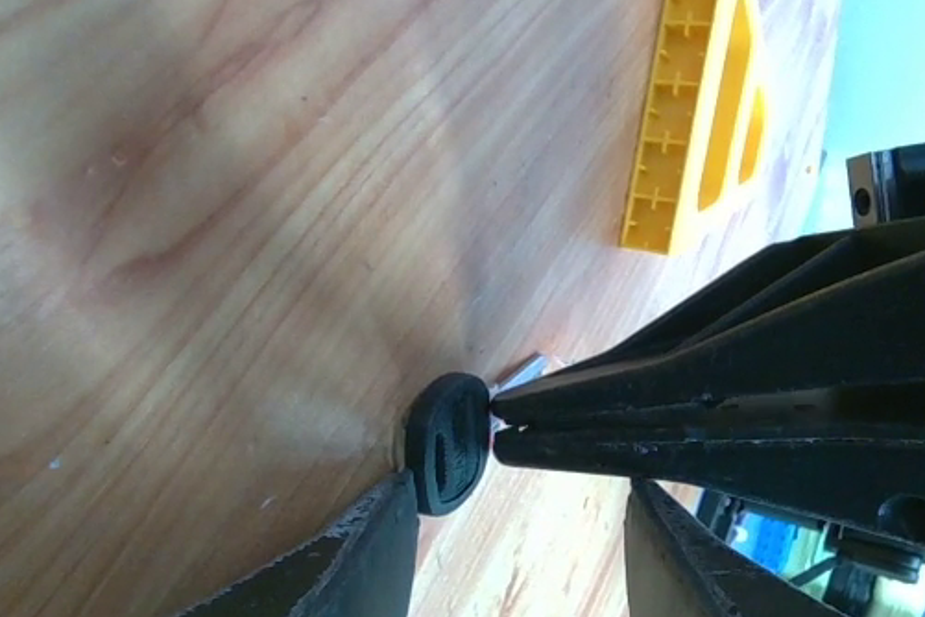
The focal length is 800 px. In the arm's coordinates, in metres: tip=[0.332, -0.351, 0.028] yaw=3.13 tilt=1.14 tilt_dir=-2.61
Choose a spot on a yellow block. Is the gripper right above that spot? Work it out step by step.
Yellow block: pixel (708, 96)
Spot straight below the gripper: (441, 468)
Gap right in the picture ≈ 0.126 m
Gap up in the picture ≈ 0.064 m
Picture right, in the arm's axes = (cos(yaw), sin(yaw)) = (cos(3.13), sin(3.13)) = (-1.000, 0.012)
Picture up, in the arm's axes = (-sin(yaw), cos(yaw)) = (-0.012, -1.000)
Move = gap right × picture right + gap up × picture up = 0.126 × (-1.000, 0.012) + 0.064 × (-0.012, -1.000) = (-0.127, -0.062) m
Target = tip + move = (0.332, -0.351) + (-0.127, -0.062) = (0.205, -0.413) m
Distance to move = √((-0.127)² + (-0.062)²) = 0.141 m
Lined up (within 0.02 m)? 0.141 ≥ 0.02, so no
